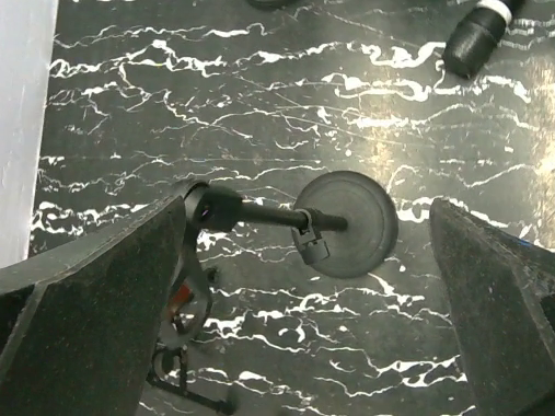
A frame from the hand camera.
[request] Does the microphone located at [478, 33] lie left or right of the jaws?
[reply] Right
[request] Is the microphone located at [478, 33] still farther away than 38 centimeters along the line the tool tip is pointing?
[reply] No
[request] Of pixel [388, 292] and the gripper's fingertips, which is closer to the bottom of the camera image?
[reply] Pixel [388, 292]
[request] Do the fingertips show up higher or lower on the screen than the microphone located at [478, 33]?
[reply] Lower
